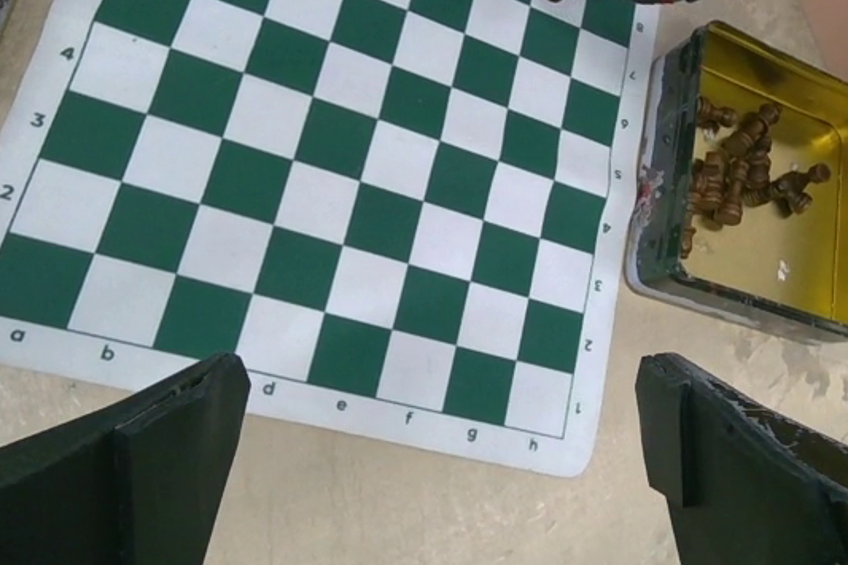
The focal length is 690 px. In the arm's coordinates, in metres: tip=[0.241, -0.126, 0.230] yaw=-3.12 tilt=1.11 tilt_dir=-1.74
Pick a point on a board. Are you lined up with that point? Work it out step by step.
Board: pixel (309, 179)
Spot straight below the gripper: (315, 399)
Error right in the picture: about -0.011 m
Error up in the picture: about 0.115 m
Picture right, in the arm's axes = (cos(yaw), sin(yaw)) = (cos(-3.12), sin(-3.12)) = (-1.000, -0.022)
Picture up, in the arm's axes = (-sin(yaw), cos(yaw)) = (0.022, -1.000)
Move = error right * picture right + error up * picture up = -0.011 * (-1.000, -0.022) + 0.115 * (0.022, -1.000) = (0.014, -0.115) m
New position = tip + move = (0.241, -0.126) + (0.014, -0.115) = (0.255, -0.241) m
Distance to move = sqrt(0.014^2 + (-0.115)^2) = 0.116 m
Lined up (within 0.02 m)? 0.116 >= 0.02, so no
